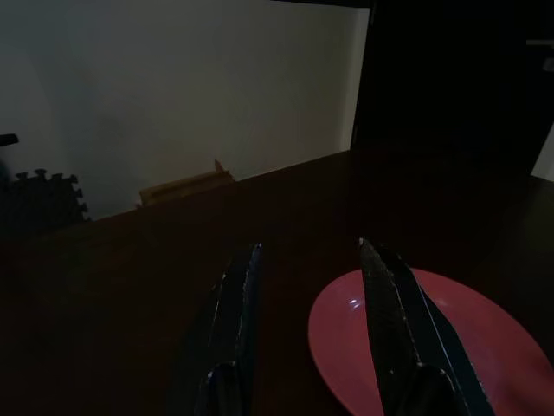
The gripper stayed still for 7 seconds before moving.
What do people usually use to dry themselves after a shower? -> A towel
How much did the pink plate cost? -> Can't tell from the photo
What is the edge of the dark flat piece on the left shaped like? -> It has knobbly tabs like a jigsaw puzzle piece.
Compared to the spot at pixel column 406, row 370, how much farther from the lens is the spot at pixel column 286, row 331? Roughly is fine. -> Approximately 0.25 m.
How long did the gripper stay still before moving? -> 7 seconds
Quick one: depth of the spot at pixel column 384, row 304? Roughly is fine. -> Approximately 0.09 m.
Please identify which of the spot at pixel column 223, row 305 and the pink plate at pixel column 493, row 347 is nearest the camera. -> The spot at pixel column 223, row 305.
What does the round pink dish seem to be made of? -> Probably plastic
